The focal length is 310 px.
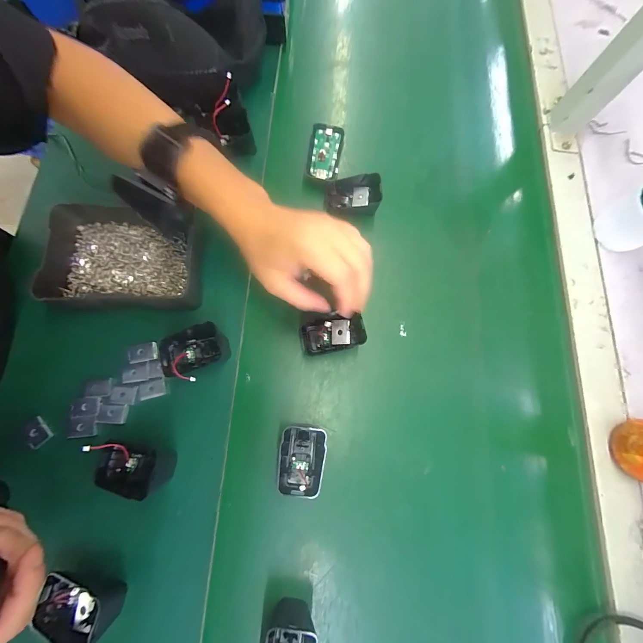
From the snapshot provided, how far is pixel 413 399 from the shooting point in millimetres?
419

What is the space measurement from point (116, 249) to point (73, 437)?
0.210 meters

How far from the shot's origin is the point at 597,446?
34.9 centimetres

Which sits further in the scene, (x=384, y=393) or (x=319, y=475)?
(x=384, y=393)

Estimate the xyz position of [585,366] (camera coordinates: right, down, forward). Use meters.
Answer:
(0.320, 0.054, 0.371)

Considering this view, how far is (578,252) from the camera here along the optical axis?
1.335 feet

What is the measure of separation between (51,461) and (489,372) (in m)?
0.507

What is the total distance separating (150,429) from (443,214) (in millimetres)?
445

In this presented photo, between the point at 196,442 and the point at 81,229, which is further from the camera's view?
the point at 81,229

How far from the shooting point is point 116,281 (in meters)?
0.341

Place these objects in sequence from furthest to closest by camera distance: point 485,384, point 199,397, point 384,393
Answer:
1. point 384,393
2. point 485,384
3. point 199,397

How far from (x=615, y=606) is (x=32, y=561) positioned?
514mm

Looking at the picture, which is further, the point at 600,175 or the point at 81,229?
the point at 600,175

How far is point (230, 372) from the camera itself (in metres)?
0.352

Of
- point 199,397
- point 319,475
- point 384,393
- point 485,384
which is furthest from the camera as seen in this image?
point 384,393

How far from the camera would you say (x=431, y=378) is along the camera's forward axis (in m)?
0.406

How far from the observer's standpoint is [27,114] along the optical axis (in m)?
0.252

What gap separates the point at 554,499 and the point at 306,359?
0.320 meters

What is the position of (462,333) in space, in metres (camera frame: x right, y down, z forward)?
(0.181, 0.016, 0.396)

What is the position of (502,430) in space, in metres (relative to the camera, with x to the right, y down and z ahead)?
(0.223, 0.134, 0.378)

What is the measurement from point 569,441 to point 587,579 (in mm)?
134

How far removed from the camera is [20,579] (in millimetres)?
197

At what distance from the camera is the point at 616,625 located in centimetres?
30.2
